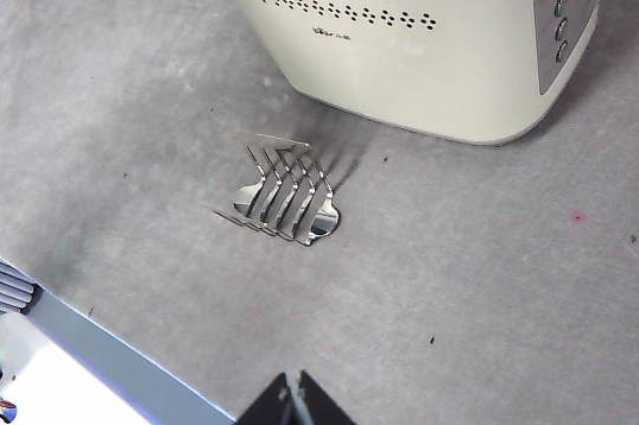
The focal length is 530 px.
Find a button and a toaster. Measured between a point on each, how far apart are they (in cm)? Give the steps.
Button: at (564, 23), depth ≈ 34.1 cm
Toaster: at (459, 70), depth ≈ 34.2 cm
Difference in the image plane ≈ 7.3 cm
Depth difference = 34.2 - 34.1 = 0.1 cm
Straight-line distance = √(difference in the image plane² + depth difference²) = √(7.3² + 0.1²) = 7.3 cm
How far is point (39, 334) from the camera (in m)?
0.593
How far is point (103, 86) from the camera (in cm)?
68.3
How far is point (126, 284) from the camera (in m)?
0.552
